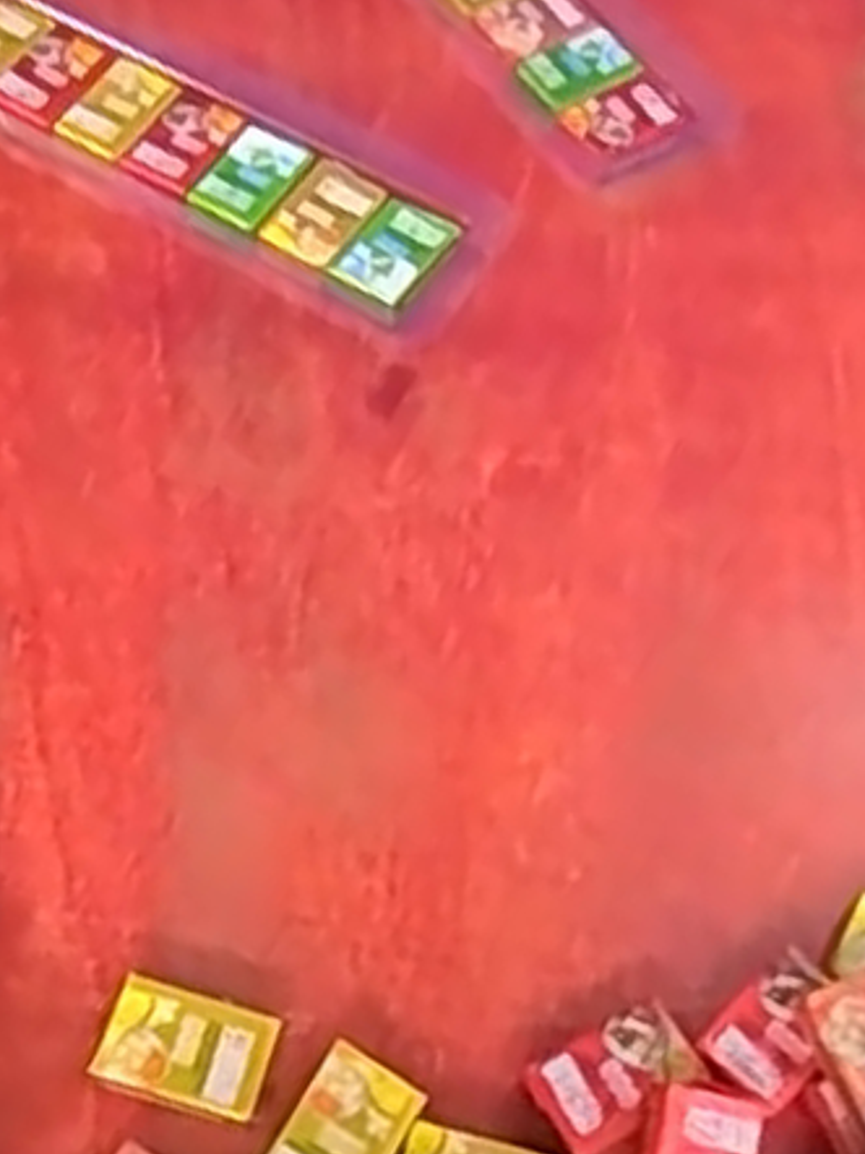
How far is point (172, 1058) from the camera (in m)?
0.262
